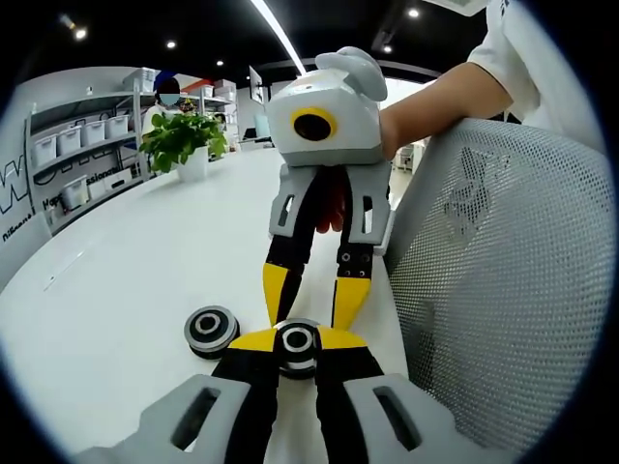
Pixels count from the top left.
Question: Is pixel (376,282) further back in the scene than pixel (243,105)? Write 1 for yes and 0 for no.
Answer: 0

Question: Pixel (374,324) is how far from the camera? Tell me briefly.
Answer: Somewhere near 147 mm.

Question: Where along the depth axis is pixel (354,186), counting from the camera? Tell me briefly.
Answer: Pixel (354,186) sits about 140 mm away.

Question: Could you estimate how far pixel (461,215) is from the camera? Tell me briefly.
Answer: I'd say 149 mm.

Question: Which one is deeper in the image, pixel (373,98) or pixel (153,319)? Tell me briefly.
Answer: It would be pixel (153,319).

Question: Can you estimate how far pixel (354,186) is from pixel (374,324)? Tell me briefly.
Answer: My estimate is 109 mm.

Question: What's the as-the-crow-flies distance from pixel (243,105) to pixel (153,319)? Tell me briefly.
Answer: Best guess: 6037 mm.

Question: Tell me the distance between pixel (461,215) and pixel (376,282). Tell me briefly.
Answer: About 107 mm, straight-line.

